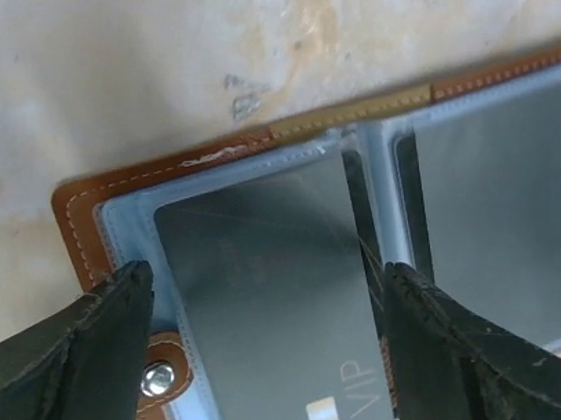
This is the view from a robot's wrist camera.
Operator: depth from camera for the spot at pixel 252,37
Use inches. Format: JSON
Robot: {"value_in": 5.8}
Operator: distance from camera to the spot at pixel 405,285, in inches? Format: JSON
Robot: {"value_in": 5.1}
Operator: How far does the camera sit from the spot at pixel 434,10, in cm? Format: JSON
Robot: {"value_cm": 15.7}
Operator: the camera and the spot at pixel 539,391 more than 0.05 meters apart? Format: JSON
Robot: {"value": true}
